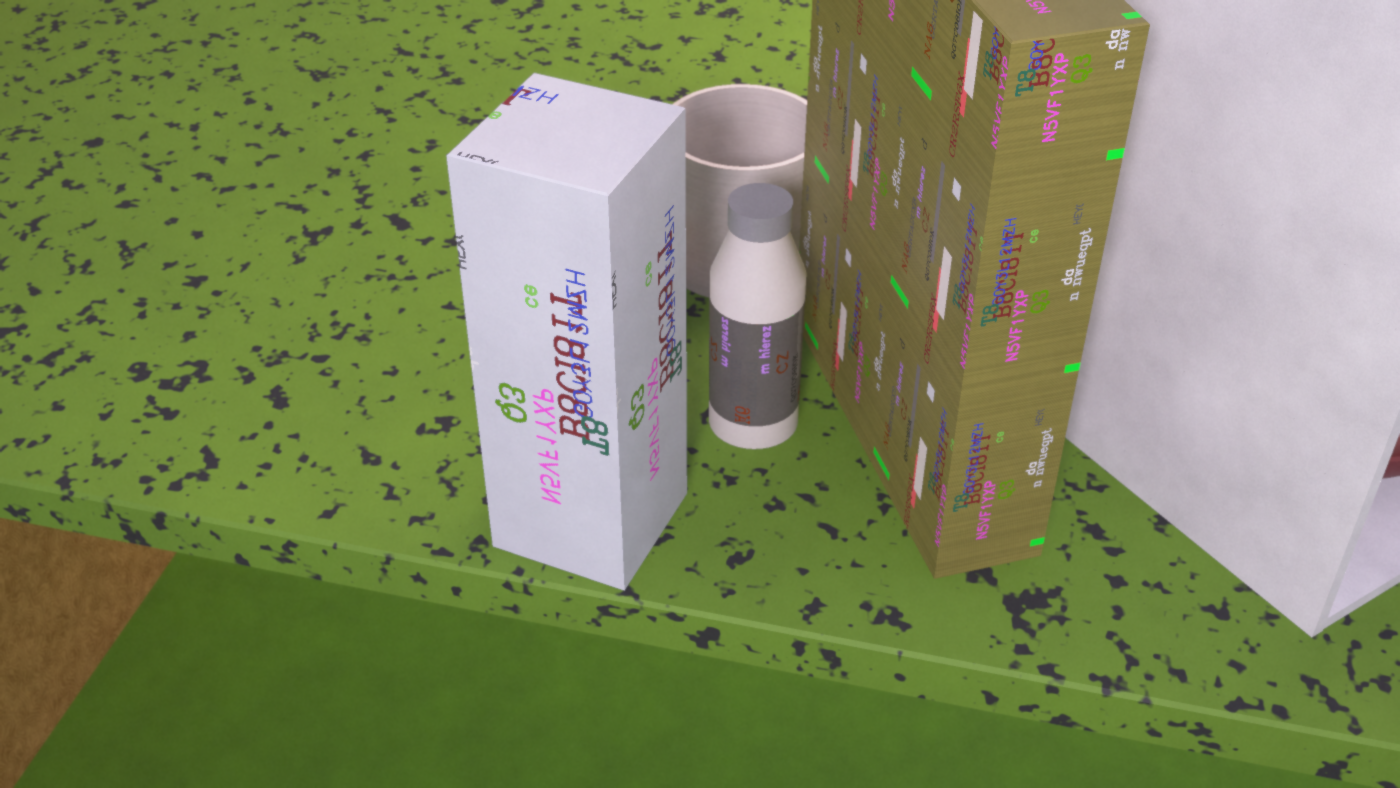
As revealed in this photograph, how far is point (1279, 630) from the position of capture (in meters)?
0.703

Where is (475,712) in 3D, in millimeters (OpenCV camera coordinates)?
(-228, 323, 1600)

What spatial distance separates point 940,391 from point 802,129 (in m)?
0.269

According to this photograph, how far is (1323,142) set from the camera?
0.598 meters

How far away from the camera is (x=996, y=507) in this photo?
2.314 feet

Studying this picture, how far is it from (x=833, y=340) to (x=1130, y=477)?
0.162m

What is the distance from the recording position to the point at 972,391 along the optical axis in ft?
2.144

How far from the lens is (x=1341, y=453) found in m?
0.647

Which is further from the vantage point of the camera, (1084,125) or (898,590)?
(898,590)

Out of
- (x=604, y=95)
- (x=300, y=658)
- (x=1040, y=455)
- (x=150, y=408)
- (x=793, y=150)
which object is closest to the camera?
(x=604, y=95)

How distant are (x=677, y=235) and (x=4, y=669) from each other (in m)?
1.096

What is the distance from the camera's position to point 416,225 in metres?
0.943

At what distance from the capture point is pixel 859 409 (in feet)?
2.585

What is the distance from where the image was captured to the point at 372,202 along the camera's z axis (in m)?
0.962

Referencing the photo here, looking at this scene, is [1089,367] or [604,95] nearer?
[604,95]

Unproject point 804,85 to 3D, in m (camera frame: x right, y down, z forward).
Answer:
(0.071, -0.210, 1.072)

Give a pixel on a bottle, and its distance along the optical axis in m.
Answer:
(756, 321), 0.741 m

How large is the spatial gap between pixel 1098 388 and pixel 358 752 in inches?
40.27
